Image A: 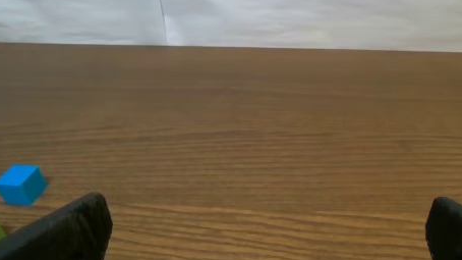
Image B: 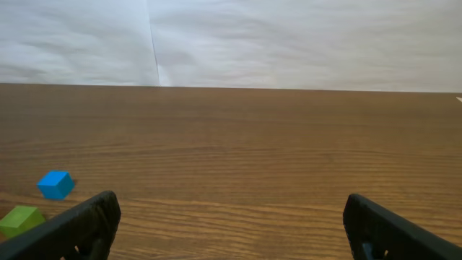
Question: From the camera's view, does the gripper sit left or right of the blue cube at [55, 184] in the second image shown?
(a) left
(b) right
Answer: b

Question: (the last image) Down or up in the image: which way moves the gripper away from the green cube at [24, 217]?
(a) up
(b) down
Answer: a

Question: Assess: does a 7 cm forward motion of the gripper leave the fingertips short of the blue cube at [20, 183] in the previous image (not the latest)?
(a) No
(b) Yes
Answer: b

